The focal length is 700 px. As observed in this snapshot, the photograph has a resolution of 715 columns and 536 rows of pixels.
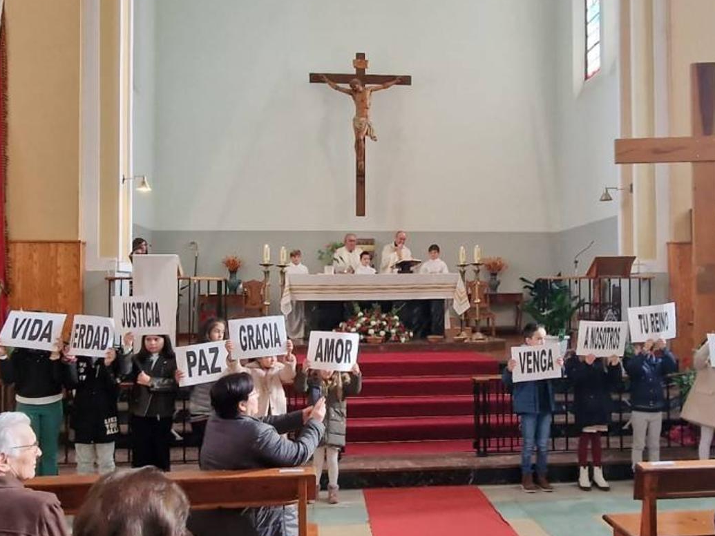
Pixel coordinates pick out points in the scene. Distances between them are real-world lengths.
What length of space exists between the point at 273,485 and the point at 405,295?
21.3 feet

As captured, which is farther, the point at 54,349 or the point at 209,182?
the point at 209,182

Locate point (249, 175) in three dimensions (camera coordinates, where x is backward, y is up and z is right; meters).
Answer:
(-13.14, 1.73, -2.02)

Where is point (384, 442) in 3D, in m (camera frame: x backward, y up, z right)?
(-7.07, -1.76, 0.27)

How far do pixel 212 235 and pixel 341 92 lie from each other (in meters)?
3.57

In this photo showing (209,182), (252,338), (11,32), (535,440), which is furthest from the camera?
(209,182)

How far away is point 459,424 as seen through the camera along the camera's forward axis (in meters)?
7.14

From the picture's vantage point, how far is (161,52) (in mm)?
12948

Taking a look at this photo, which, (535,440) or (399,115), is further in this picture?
(399,115)

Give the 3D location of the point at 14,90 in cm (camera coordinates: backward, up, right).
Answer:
(-815, 203, -393)

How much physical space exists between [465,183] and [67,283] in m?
7.75

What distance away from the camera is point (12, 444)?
2.56 metres

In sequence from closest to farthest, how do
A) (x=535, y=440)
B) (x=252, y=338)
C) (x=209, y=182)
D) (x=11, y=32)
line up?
(x=252, y=338) → (x=535, y=440) → (x=11, y=32) → (x=209, y=182)

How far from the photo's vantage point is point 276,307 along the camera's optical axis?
12.6 meters

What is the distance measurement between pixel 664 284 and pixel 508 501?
173 inches

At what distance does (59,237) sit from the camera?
8.16 meters

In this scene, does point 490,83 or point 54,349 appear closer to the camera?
point 54,349

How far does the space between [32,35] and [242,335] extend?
5.35m

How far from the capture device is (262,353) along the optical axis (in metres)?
5.09

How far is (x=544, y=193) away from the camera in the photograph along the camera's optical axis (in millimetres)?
13392

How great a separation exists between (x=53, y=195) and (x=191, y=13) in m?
6.23

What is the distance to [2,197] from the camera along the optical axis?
314 inches

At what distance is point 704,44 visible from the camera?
8.97m
